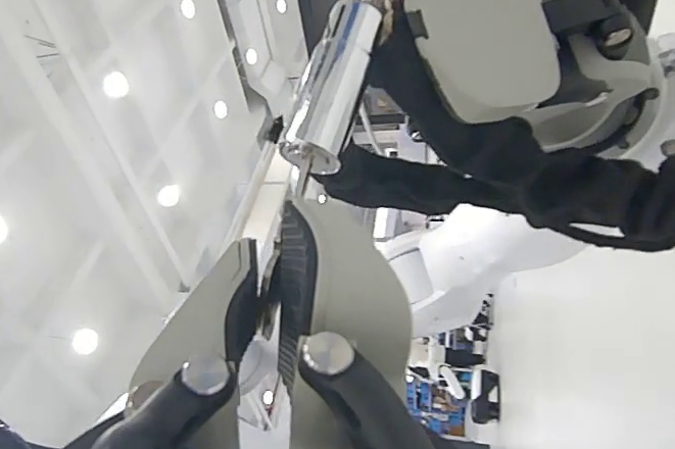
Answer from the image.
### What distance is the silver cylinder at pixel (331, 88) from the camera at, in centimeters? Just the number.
12.7

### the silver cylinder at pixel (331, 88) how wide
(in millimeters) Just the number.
16

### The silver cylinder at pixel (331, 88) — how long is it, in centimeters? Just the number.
5.0

